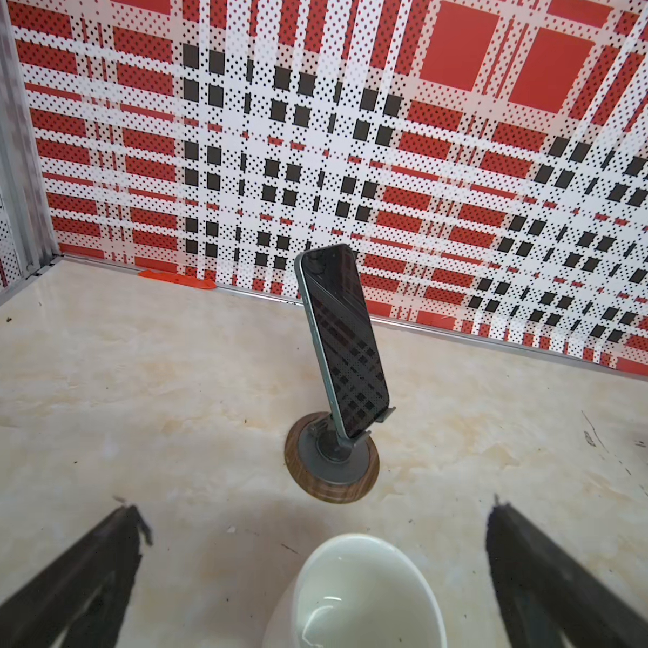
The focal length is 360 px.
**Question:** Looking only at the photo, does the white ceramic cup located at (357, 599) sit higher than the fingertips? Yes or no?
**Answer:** No.

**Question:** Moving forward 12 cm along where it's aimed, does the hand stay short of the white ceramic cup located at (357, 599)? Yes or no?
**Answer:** no

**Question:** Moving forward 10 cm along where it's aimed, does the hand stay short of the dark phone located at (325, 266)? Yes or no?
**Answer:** yes

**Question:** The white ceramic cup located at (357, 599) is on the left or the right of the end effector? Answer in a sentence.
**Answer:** Aligning the TCP with the white ceramic cup located at (357, 599) requires a shift to the right.

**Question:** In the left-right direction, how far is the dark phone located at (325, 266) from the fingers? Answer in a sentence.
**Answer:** The TCP must translate sideways to align with the dark phone located at (325, 266), by 0.5 in right.

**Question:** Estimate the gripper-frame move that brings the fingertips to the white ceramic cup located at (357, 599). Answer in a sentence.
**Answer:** It's 1.2 in right, 6.6 in down and 2.7 in forward in the gripper's frame.

